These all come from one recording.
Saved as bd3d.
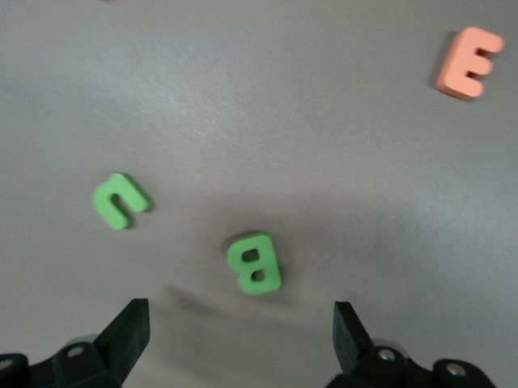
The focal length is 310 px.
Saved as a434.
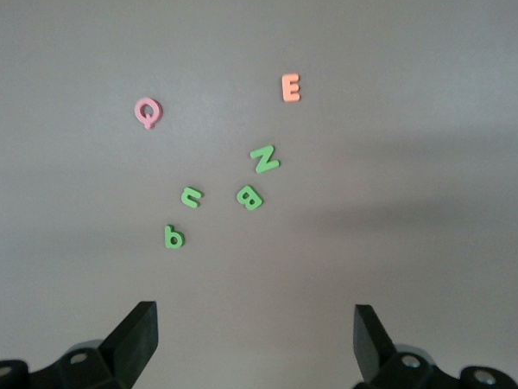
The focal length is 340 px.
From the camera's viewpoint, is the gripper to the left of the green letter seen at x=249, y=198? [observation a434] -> no
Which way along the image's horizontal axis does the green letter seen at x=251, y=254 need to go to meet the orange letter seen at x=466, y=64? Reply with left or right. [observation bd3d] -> right
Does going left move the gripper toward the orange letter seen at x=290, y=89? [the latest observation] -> no
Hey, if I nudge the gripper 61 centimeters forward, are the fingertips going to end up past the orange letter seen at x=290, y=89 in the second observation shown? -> yes
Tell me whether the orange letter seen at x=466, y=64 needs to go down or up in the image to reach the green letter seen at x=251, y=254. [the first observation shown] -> down
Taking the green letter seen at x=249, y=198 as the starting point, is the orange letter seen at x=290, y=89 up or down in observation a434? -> up
